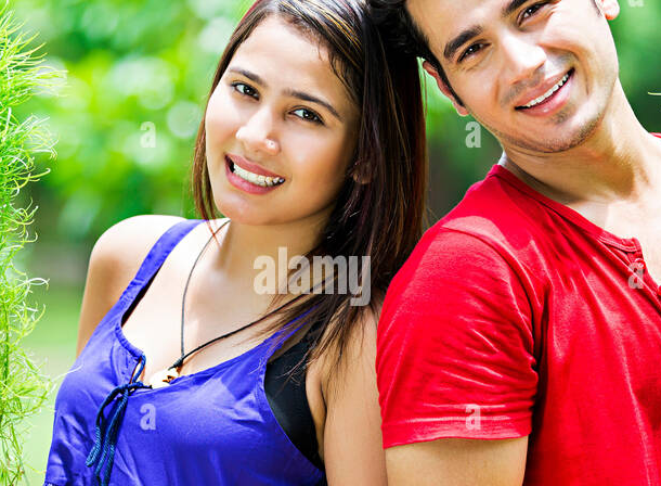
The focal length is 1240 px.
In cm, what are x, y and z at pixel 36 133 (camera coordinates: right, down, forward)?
(-54, -20, 228)

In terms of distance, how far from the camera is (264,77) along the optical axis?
2.27 m

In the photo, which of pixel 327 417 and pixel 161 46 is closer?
pixel 327 417

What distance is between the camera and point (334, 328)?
221 cm

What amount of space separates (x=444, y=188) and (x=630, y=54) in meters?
3.83

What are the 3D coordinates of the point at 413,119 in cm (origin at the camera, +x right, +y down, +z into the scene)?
(16, -23, 237)

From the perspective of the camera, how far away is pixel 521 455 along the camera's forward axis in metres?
1.93

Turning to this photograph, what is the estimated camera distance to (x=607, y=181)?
7.13 ft

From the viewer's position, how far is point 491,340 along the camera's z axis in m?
1.93

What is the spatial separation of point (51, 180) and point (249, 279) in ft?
18.5

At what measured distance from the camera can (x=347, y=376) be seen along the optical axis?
2156 mm

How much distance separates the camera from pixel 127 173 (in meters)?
7.51

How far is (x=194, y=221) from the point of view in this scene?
273 cm

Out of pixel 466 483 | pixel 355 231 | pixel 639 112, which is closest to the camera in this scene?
pixel 466 483

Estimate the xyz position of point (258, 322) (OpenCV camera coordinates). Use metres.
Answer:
(-0.14, 0.15, 2.32)

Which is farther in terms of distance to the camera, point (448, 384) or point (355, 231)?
point (355, 231)

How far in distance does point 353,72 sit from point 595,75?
44 cm

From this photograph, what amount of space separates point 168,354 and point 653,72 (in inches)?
531

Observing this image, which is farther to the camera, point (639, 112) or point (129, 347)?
point (639, 112)

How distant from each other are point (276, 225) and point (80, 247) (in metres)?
16.9

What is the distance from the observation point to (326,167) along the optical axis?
7.43 ft

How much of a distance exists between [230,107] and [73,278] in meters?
21.0

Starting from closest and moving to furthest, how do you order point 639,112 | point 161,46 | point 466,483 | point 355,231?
point 466,483 → point 355,231 → point 161,46 → point 639,112
